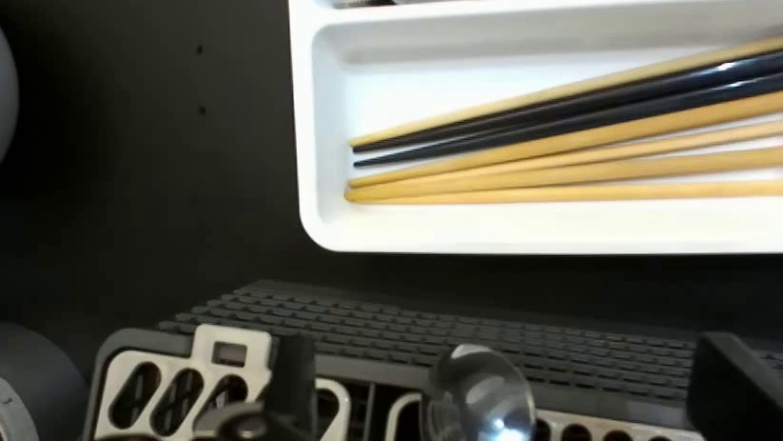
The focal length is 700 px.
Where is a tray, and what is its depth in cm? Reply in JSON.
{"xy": [396, 64], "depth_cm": 32.6}
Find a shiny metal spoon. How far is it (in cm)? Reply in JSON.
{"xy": [476, 418], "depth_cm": 17.2}
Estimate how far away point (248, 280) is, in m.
0.37
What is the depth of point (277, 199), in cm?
35.9
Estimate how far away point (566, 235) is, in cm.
29.8
